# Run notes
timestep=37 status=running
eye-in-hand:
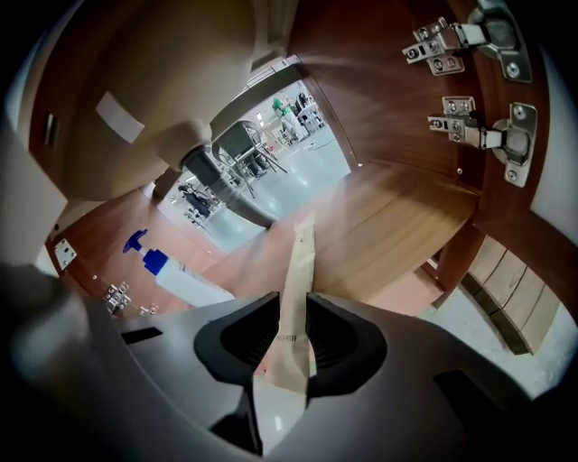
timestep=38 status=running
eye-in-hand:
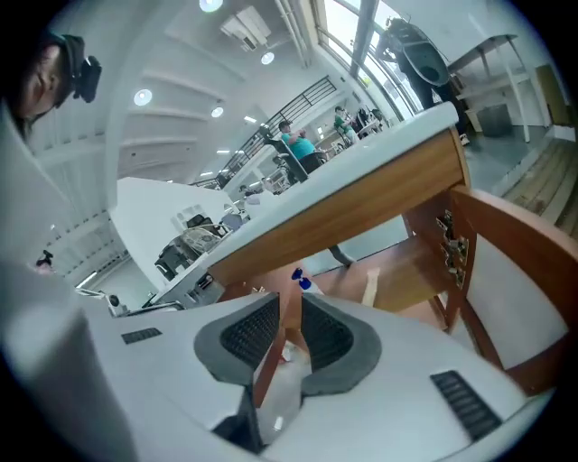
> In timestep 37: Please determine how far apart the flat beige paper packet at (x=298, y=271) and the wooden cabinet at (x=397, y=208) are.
It comes to 0.141 metres.
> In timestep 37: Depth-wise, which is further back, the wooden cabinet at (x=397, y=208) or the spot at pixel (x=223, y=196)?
The spot at pixel (x=223, y=196) is the more distant one.
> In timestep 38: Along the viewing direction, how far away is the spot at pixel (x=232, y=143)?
It's roughly 5.714 metres from the lens.
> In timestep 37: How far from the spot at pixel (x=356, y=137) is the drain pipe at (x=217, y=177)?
Around 0.301 metres, point to point.
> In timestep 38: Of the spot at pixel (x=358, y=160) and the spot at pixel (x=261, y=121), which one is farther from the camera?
Looks like the spot at pixel (x=261, y=121).
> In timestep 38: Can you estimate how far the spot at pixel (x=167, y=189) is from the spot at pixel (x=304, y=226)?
They're about 4.929 metres apart.
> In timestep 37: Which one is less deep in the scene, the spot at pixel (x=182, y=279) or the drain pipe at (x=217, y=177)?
Looks like the spot at pixel (x=182, y=279).
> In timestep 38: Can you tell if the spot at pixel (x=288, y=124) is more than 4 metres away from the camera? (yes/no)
no
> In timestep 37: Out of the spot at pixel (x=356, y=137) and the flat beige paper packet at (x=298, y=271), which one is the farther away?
I think the spot at pixel (x=356, y=137).
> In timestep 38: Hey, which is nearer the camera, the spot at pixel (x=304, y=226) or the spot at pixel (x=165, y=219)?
The nearer one is the spot at pixel (x=304, y=226).
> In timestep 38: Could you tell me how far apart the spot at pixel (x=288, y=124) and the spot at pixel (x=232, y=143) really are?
Roughly 4.828 metres.
